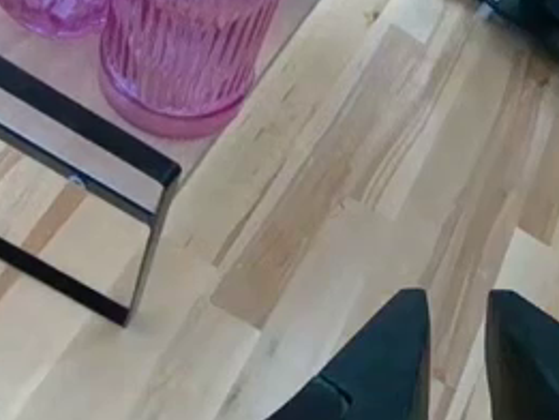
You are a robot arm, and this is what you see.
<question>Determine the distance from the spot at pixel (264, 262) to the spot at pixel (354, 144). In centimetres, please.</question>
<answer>I get 12.0 centimetres.</answer>
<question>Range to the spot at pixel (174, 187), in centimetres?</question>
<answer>28.2 centimetres or so.</answer>
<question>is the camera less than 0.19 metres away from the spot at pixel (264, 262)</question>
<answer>no</answer>
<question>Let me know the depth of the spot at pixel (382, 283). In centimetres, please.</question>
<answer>That's 47.5 centimetres.</answer>
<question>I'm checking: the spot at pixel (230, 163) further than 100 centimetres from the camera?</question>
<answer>no</answer>
